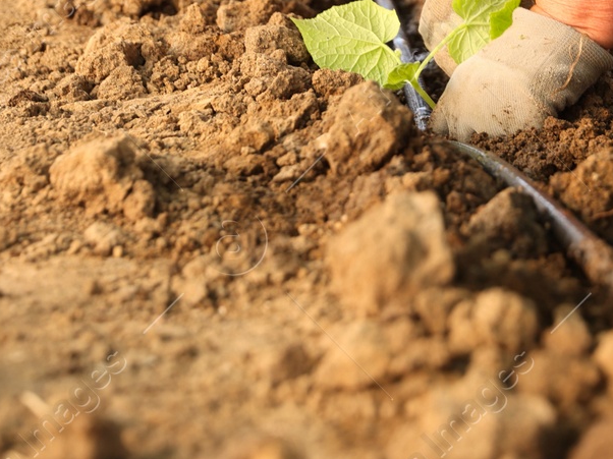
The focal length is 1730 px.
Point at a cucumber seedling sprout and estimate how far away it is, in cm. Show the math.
Pixel: (382, 24)
Opposite edges: (307, 51), (520, 3)
Size in the image = √((520 − 307)² + (51 − 3)²) = 218 px
Actual size ≈ 11.9 cm
Distance = focal length × actual size / size in the image = 1730 × 11.9 / 218 = 94.4 cm
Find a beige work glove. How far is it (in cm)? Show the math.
Pixel: (520, 78)
Opposite edges: (433, 124), (594, 41)
Size in the image = √((594 − 433)² + (124 − 41)²) = 181 px
Actual size ≈ 9.7 cm
Distance = focal length × actual size / size in the image = 1730 × 9.7 / 181 = 92.7 cm
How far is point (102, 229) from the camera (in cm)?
83.7
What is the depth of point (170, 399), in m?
0.737
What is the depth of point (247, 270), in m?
0.816
